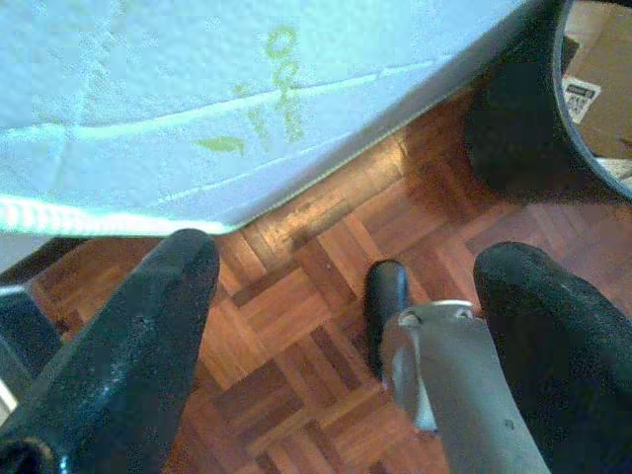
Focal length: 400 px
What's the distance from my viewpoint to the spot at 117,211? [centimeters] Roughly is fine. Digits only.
24
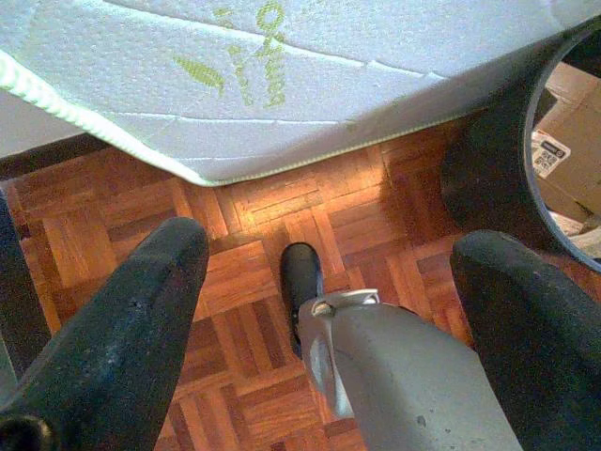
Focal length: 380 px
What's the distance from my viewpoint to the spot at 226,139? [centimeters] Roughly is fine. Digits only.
37
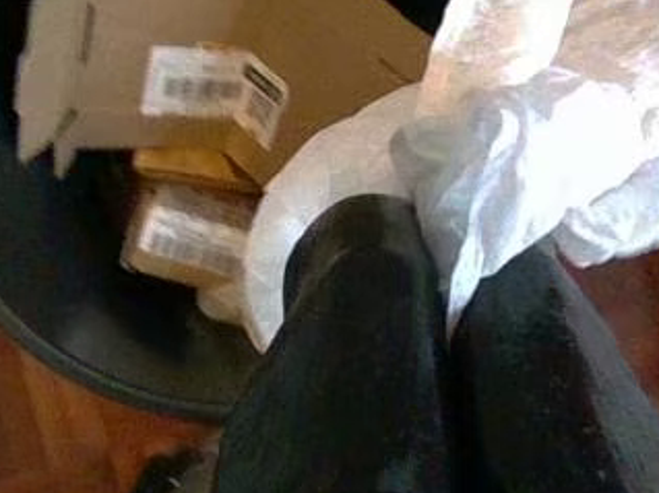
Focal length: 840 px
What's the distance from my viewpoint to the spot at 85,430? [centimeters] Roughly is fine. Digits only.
70
